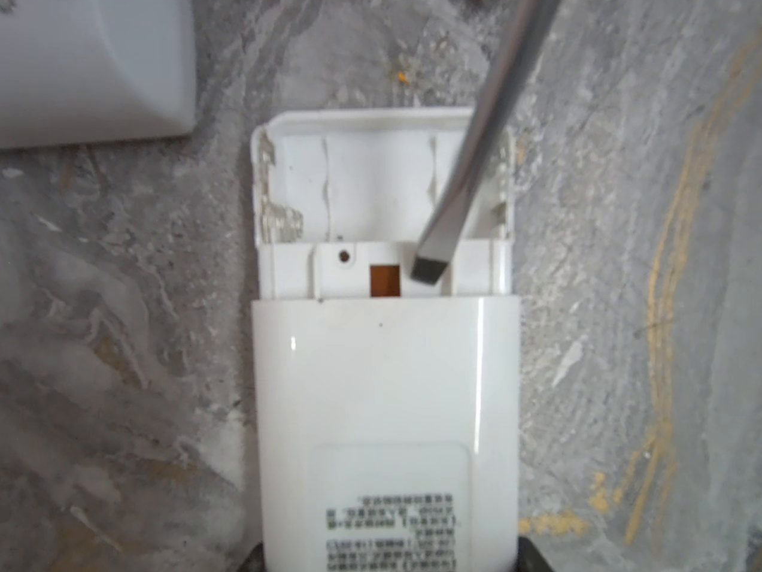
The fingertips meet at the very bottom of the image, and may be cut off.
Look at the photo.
Q: Straight-line distance, gripper fingertips to the small remote control @ (x=388, y=399)? A rough figure will do.
A: 0.04 metres
